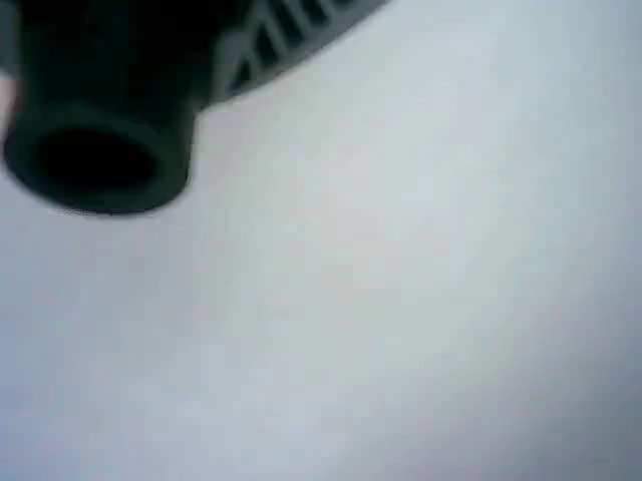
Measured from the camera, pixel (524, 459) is 18.1 centimetres away.
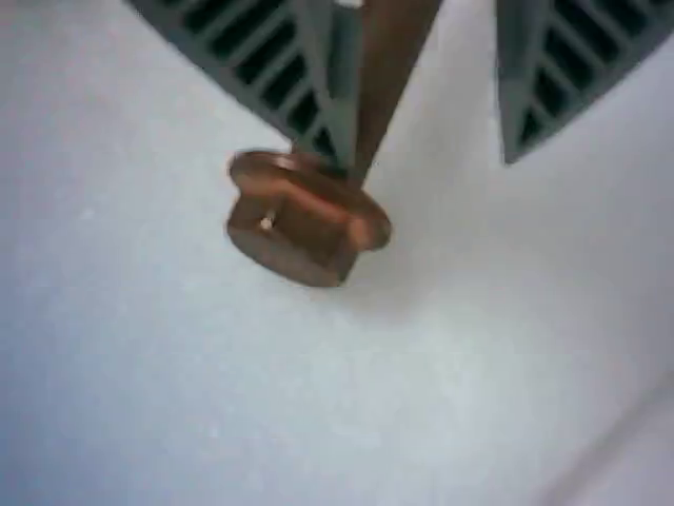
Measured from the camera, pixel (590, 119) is 13.3 centimetres away.
